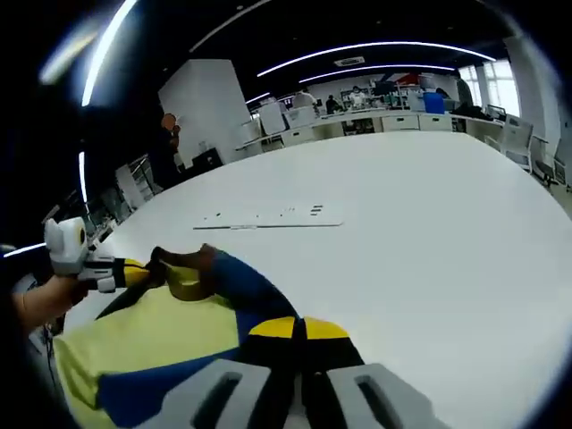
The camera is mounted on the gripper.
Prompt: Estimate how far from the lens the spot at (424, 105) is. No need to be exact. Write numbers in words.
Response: One hundred forty-nine centimetres.

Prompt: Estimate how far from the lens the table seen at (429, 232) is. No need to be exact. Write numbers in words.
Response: Sixteen centimetres.

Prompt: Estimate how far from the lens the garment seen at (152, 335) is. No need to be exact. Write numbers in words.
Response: Fourteen centimetres.

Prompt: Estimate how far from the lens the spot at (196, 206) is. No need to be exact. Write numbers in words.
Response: Forty-nine centimetres.

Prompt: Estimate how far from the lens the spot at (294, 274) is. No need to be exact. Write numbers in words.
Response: Seventeen centimetres.

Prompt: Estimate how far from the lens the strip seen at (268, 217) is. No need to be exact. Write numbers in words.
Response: Twenty-eight centimetres.

